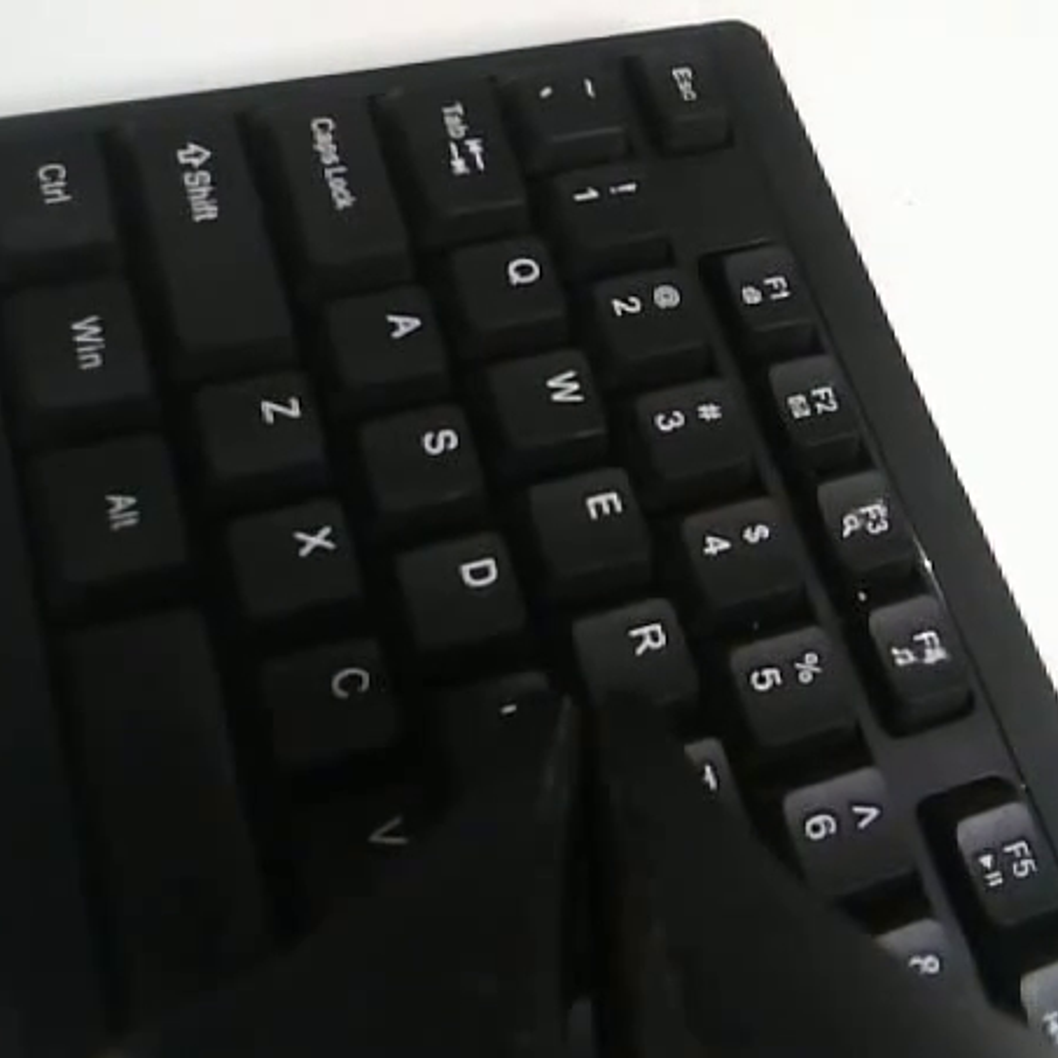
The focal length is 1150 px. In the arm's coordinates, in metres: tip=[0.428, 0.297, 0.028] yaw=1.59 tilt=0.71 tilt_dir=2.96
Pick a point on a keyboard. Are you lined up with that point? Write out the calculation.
Keyboard: pixel (129, 374)
Where the gripper would land, going straight down: (552, 847)
Error right in the picture ~ -0.057 m
Error up in the picture ~ 0.058 m
Picture right, in the arm's axes = (cos(yaw), sin(yaw)) = (cos(1.59), sin(1.59)) = (-0.019, 1.000)
Picture up, in the arm's axes = (-sin(yaw), cos(yaw)) = (-1.000, -0.019)
Move = error right * picture right + error up * picture up = -0.057 * (-0.019, 1.000) + 0.058 * (-1.000, -0.019) = (-0.057, -0.058) m
Target = tip + move = (0.428, 0.297) + (-0.057, -0.058) = (0.371, 0.239) m
Length of the move = sqrt((-0.057)**2 + (-0.058)**2) = 0.081 m
Lined up (within 0.02 m)? 0.081 >= 0.02, so no
